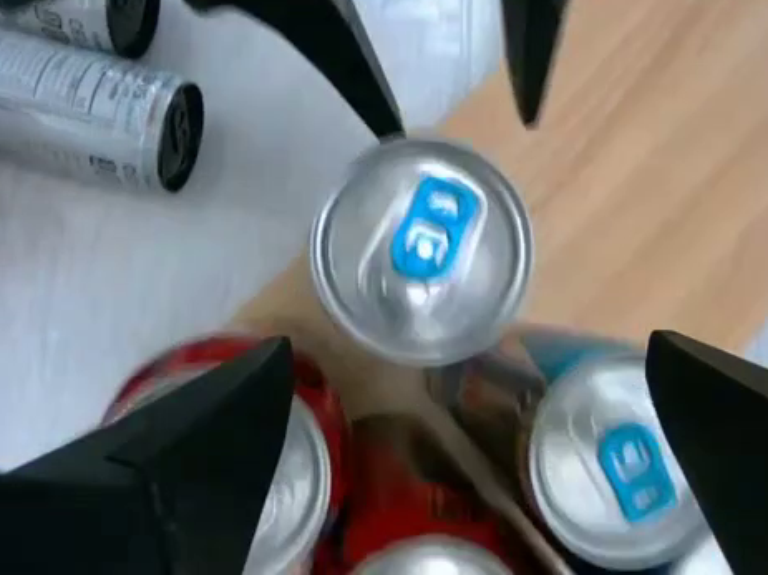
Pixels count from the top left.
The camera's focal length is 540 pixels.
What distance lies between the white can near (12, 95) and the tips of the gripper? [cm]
about 22.8 cm
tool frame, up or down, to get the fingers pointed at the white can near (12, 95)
up
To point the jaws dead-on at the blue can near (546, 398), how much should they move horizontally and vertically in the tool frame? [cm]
2.1 cm right and 1.8 cm down
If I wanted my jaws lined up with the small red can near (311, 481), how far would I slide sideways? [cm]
3.7 cm left
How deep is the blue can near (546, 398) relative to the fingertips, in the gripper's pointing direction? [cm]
about 1.6 cm
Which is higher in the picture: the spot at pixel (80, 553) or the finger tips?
the finger tips
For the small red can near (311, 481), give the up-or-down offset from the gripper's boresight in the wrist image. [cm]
3.9 cm down
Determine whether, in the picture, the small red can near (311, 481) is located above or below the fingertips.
below
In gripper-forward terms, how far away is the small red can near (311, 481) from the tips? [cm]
about 1.1 cm
